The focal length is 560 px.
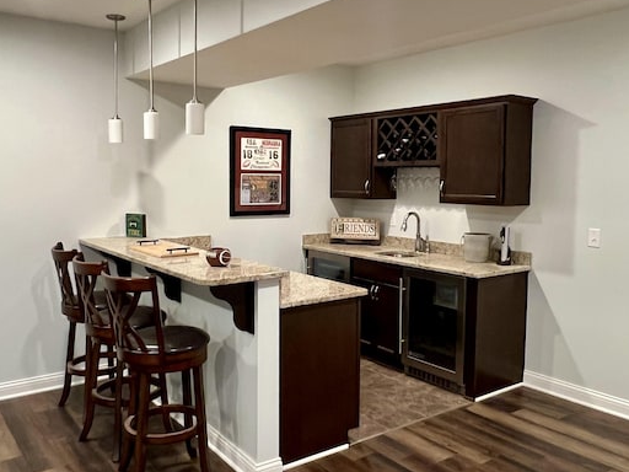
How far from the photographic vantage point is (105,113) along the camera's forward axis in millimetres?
4116

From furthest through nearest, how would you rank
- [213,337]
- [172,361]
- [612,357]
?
[612,357], [213,337], [172,361]

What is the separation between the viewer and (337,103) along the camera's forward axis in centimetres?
549

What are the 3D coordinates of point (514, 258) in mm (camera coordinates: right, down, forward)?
(1500, 169, 4251)

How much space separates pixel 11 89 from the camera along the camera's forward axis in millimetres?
3736

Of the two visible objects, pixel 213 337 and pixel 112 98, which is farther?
pixel 112 98

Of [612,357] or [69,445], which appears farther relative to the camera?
[612,357]

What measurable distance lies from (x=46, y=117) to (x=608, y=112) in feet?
12.5

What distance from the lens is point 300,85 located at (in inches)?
204

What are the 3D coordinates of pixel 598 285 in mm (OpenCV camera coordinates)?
(1900, 331, 3792)

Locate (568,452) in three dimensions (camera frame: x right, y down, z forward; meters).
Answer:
(1.41, 1.20, 3.18)

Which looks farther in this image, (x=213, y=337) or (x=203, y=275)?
(x=213, y=337)

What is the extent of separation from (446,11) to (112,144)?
2759mm

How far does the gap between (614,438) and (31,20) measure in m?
4.57

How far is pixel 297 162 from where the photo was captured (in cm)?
525

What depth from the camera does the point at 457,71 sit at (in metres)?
4.61

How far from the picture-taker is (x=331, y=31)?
2.72 m

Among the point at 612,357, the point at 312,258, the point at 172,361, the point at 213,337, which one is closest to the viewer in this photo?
the point at 172,361

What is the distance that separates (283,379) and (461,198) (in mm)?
2136

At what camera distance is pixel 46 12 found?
362 cm

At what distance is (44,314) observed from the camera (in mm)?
4015

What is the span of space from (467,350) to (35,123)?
3369 millimetres

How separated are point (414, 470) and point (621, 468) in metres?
1.09
